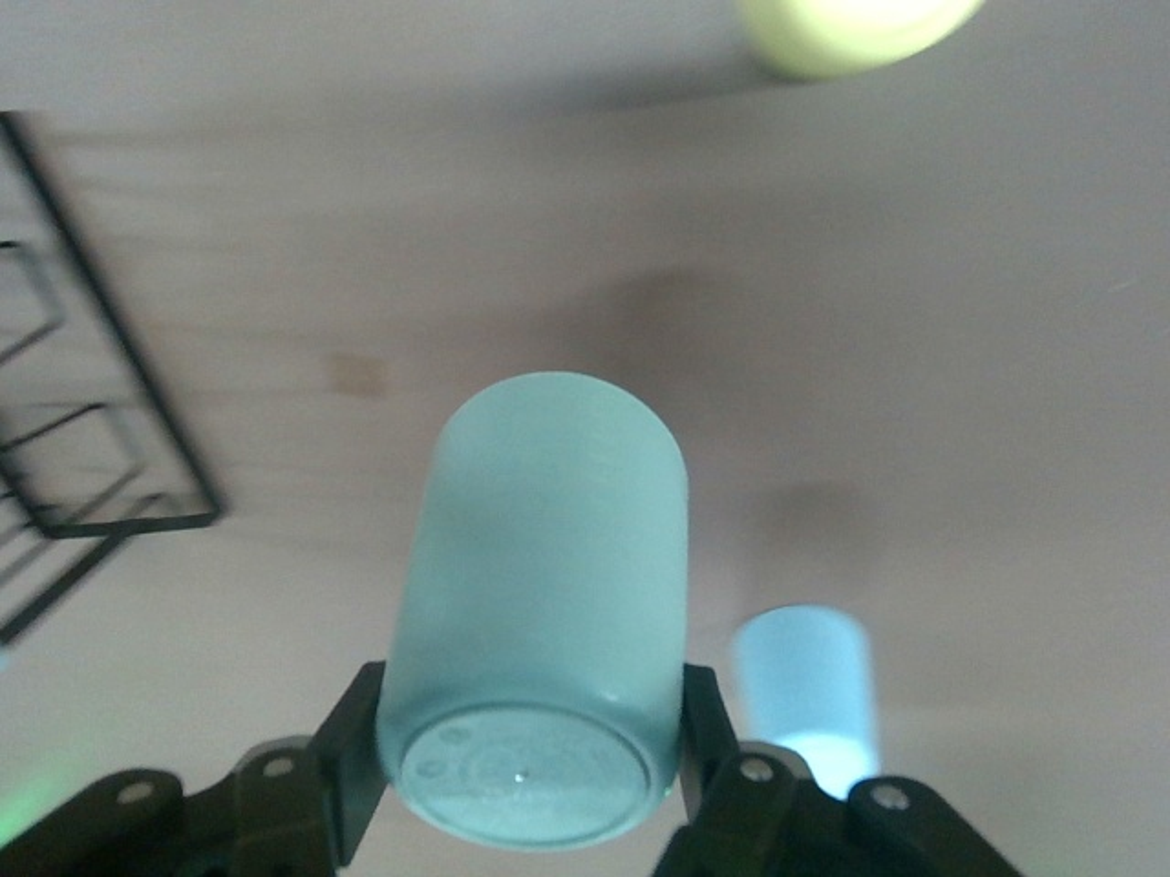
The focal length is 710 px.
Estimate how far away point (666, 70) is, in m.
0.274
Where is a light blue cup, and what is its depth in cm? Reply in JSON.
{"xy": [531, 707], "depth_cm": 11.4}
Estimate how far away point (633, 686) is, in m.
0.119
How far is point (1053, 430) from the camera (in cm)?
33.2
